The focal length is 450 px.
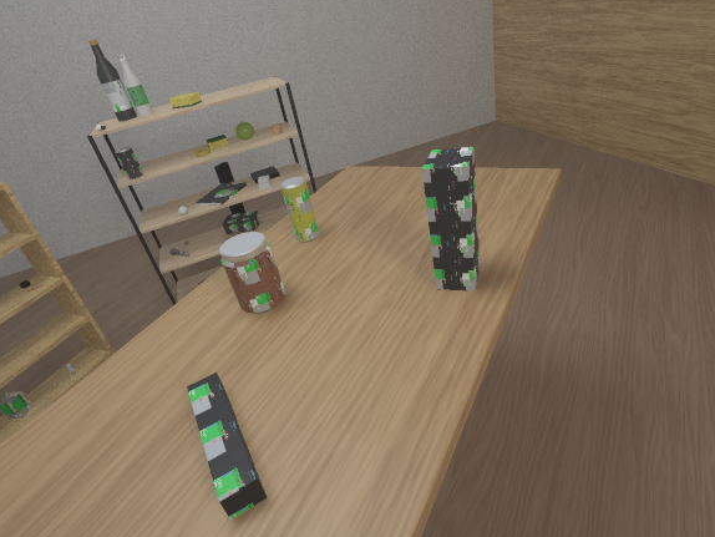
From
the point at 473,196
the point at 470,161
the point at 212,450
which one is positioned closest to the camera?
the point at 212,450

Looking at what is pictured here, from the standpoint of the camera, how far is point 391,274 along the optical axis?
2.663 feet

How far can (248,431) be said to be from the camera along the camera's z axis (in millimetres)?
577

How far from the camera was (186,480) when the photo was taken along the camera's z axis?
21.06 inches

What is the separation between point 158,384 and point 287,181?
1.514 feet

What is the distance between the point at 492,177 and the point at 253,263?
2.087 ft

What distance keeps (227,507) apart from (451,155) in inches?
20.87

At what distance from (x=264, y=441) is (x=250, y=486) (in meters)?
0.084

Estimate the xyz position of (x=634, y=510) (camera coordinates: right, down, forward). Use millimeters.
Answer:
(769, 669, 1257)

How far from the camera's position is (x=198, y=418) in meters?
0.562

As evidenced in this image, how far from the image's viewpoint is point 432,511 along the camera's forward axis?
1359mm

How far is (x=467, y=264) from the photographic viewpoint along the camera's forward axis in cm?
70.2

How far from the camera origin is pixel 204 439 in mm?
533

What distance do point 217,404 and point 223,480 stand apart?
0.372ft

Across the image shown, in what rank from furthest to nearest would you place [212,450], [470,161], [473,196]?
1. [473,196]
2. [470,161]
3. [212,450]

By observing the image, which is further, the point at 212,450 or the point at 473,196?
the point at 473,196

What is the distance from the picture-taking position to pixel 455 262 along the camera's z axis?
0.707 m

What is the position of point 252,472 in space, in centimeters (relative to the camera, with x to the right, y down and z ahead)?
(-11.2, 21.7, 48.3)

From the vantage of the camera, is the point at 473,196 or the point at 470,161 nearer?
the point at 470,161

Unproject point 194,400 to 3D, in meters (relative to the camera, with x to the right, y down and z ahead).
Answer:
(-0.212, 0.171, 0.589)

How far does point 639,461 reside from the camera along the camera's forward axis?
136.4cm

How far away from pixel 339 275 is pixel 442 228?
0.792 feet
